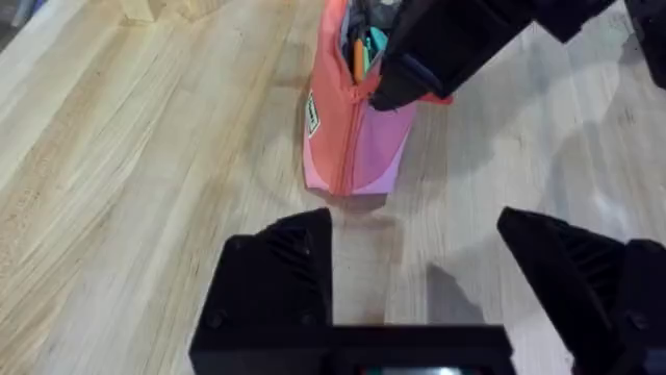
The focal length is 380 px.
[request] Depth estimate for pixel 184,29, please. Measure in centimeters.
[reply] That's 41.7 centimeters.
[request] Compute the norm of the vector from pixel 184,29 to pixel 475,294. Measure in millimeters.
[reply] Close to 395 millimeters.
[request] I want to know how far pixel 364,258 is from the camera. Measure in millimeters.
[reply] Approximately 305 millimeters.
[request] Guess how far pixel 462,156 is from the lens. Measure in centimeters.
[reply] 36.5 centimeters from the camera.
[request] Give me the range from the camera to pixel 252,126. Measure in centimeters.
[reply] Approximately 36.0 centimeters.
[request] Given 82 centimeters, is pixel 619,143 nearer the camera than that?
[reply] Yes
